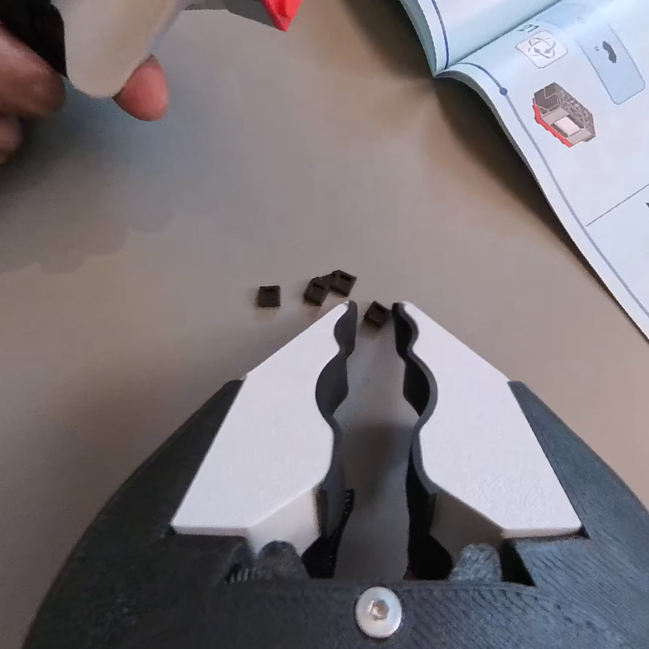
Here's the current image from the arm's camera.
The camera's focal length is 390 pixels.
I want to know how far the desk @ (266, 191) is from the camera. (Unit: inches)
6.9
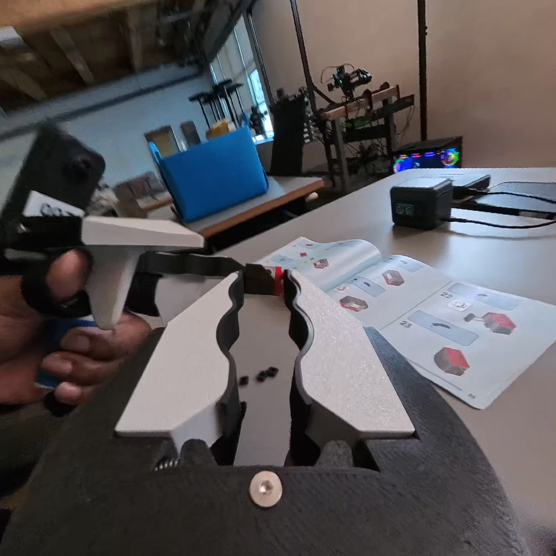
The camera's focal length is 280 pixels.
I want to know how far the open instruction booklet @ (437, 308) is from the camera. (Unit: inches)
10.7
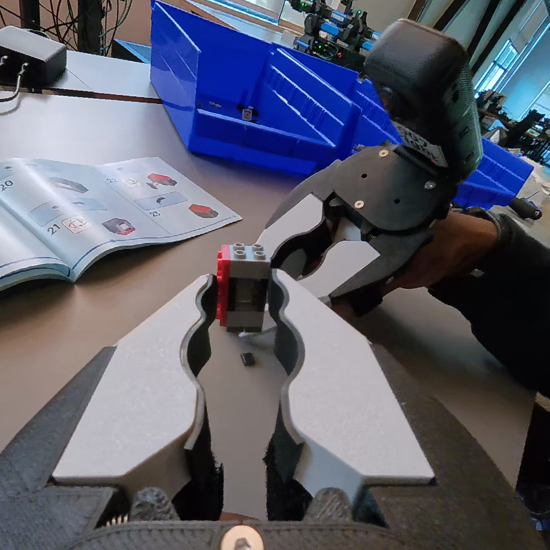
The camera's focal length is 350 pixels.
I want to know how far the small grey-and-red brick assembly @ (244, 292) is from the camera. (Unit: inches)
5.7
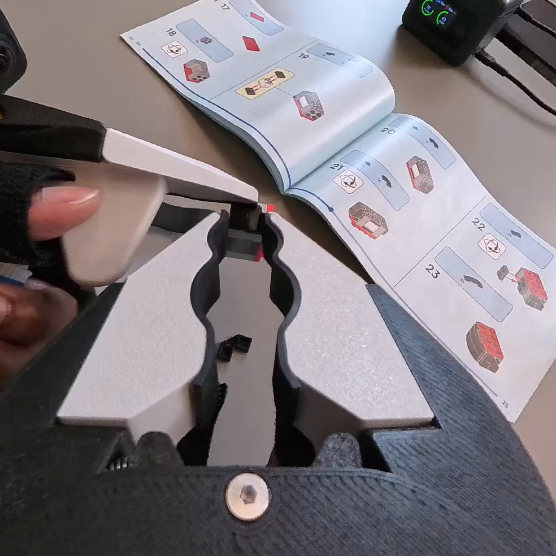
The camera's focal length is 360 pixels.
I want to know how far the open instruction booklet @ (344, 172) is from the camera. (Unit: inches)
9.6
